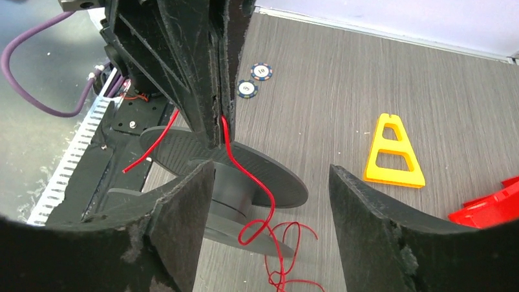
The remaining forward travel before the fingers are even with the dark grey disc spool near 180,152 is 9.4 centimetres.
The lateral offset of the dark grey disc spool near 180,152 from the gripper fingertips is 9.9 centimetres to the left.
